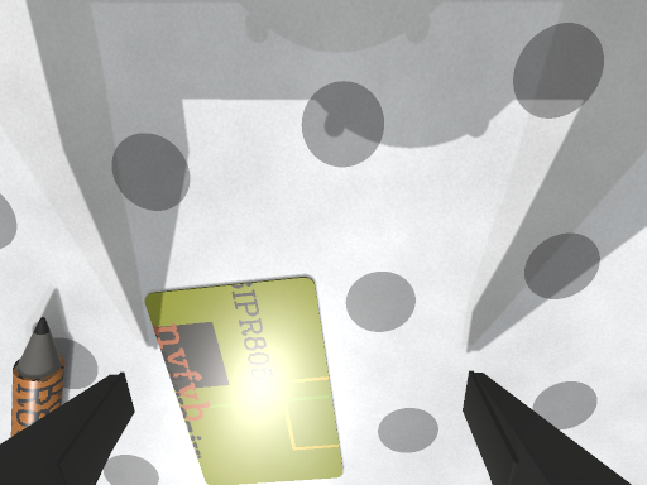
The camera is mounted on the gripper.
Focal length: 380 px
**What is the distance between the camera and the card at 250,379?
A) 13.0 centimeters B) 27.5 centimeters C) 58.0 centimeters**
A) 13.0 centimeters

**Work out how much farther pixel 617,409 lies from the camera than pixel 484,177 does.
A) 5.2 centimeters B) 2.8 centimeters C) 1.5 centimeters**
B) 2.8 centimeters

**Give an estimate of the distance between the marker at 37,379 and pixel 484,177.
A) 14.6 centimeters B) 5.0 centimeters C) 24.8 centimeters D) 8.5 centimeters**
A) 14.6 centimeters

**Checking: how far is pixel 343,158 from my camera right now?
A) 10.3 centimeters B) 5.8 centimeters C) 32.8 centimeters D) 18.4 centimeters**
A) 10.3 centimeters

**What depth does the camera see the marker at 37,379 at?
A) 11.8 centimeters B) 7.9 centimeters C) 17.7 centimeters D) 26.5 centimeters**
A) 11.8 centimeters

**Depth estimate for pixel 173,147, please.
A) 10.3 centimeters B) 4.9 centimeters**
A) 10.3 centimeters

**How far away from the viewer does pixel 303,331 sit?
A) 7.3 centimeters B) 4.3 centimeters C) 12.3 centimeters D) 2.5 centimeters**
C) 12.3 centimeters

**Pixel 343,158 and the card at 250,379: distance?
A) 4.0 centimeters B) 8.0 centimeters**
B) 8.0 centimeters

